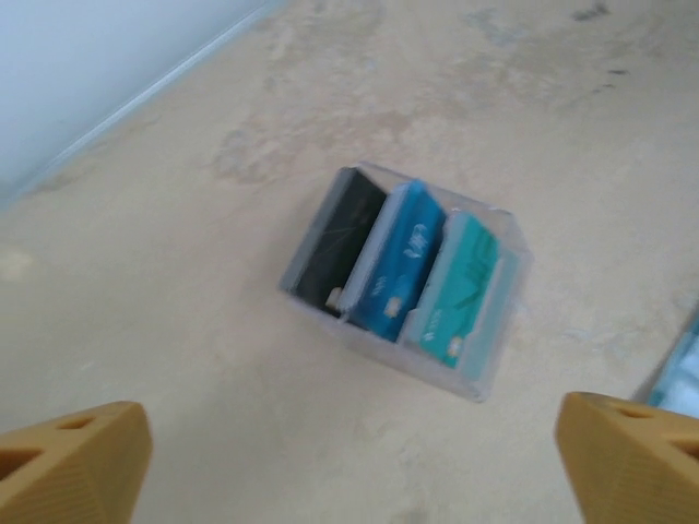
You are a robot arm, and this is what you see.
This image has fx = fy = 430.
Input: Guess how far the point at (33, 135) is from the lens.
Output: around 50 cm
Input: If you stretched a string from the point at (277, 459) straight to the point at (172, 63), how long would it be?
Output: around 50 cm
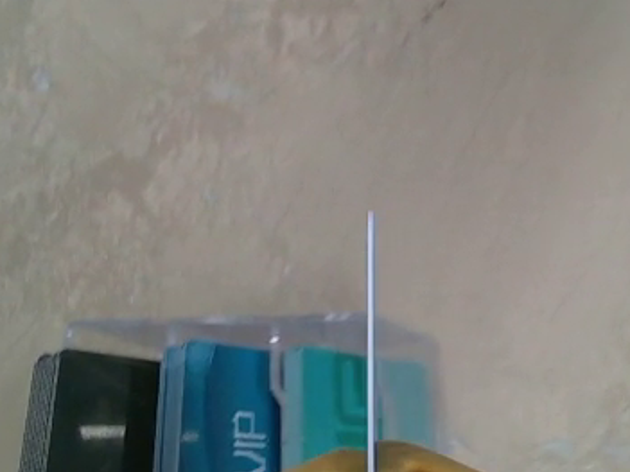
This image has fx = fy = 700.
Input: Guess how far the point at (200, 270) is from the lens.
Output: around 30 cm
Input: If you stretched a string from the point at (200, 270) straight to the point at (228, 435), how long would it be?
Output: around 10 cm
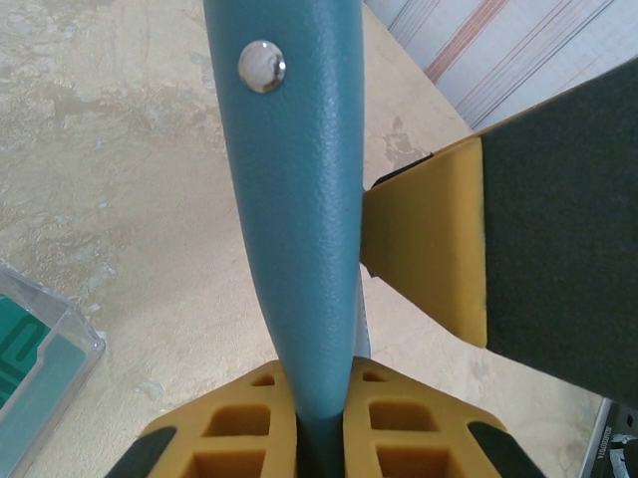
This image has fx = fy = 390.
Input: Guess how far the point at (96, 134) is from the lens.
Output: around 28 cm
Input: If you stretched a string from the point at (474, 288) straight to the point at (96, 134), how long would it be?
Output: around 30 cm
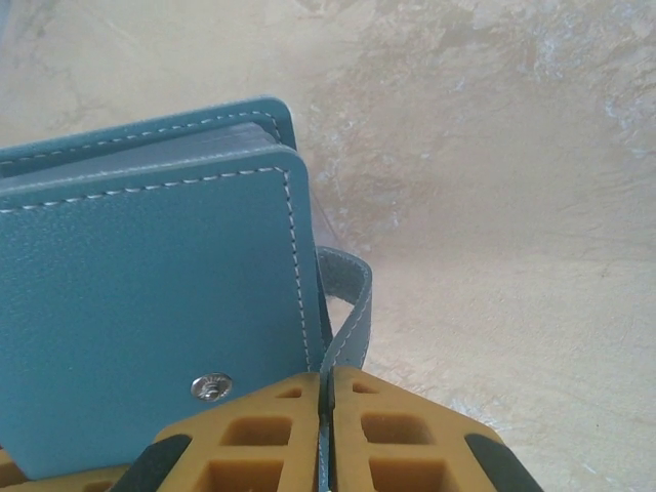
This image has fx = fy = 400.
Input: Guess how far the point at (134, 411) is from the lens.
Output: around 9 cm
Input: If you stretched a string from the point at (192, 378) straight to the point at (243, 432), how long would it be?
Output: around 2 cm
